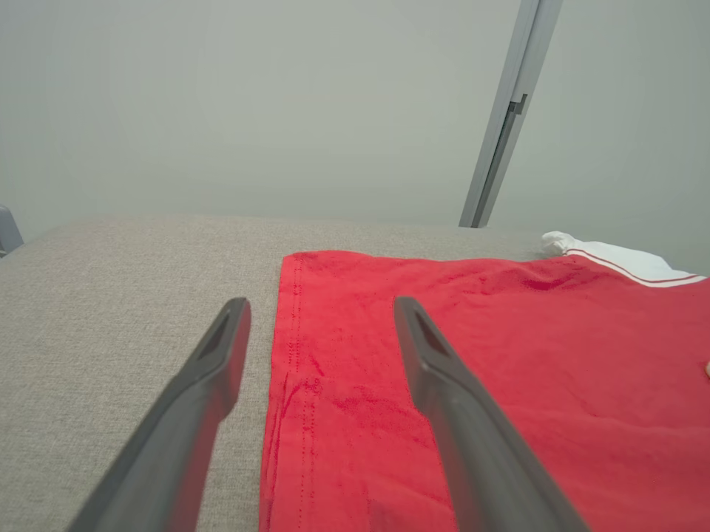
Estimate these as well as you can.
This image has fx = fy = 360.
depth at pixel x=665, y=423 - 0.22 m.
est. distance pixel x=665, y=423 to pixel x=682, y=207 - 0.82 m.
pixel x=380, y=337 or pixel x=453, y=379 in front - Pixel x=453, y=379.
